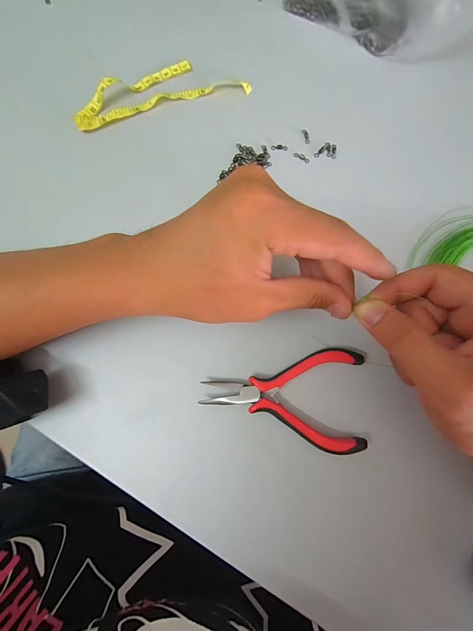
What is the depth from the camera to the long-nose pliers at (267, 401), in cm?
20.5
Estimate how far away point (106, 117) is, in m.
0.24
